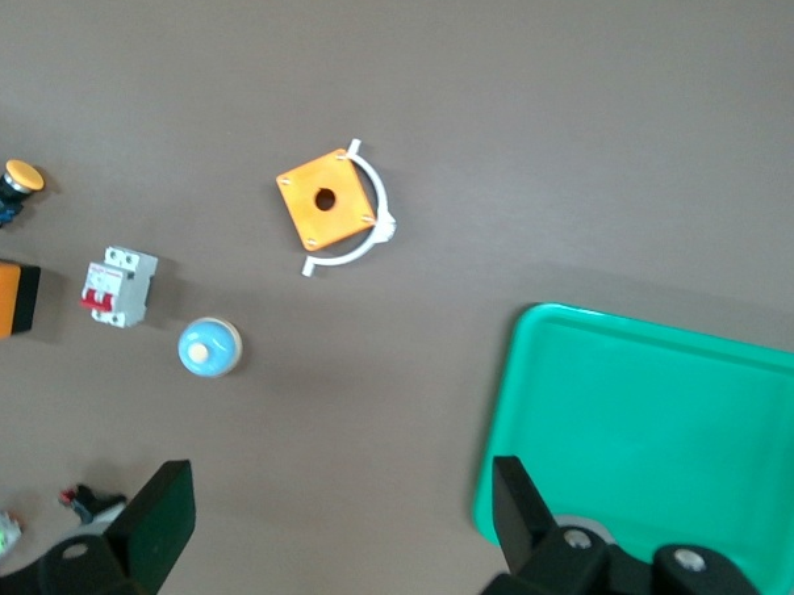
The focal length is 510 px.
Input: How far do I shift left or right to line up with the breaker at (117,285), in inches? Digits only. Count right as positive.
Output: -9.6
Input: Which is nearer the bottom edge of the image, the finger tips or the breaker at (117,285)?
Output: the finger tips
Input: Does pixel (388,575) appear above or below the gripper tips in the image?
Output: below
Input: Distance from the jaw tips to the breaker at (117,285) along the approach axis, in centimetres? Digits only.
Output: 34.7
